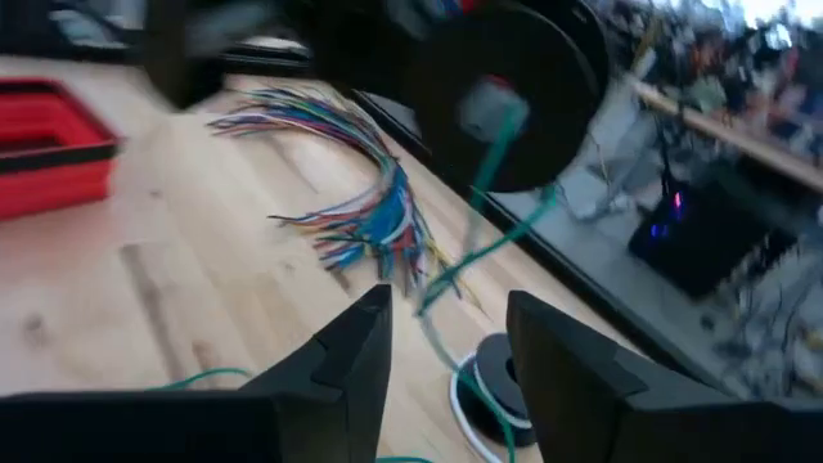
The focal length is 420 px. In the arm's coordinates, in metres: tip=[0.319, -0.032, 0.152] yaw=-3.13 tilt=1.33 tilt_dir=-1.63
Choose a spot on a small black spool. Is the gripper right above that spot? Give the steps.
Small black spool: at (493, 358)
Spot straight below the gripper: below the picture
Gap right in the picture ≈ 0.079 m
Gap up in the picture ≈ 0.102 m
Picture right, in the arm's axes = (cos(yaw), sin(yaw)) = (cos(-3.13), sin(-3.13)) = (-1.000, -0.012)
Picture up, in the arm's axes = (-sin(yaw), cos(yaw)) = (0.012, -1.000)
Move = gap right · picture right + gap up · picture up = 0.079 · (-1.000, -0.012) + 0.102 · (0.012, -1.000) = (-0.078, -0.103) m
New position = tip + move = (0.319, -0.032) + (-0.078, -0.103) = (0.241, -0.135) m
Distance to move = √((-0.078)² + (-0.103)²) = 0.129 m
Lined up (within 0.02 m)? 0.129 ≥ 0.02, so no
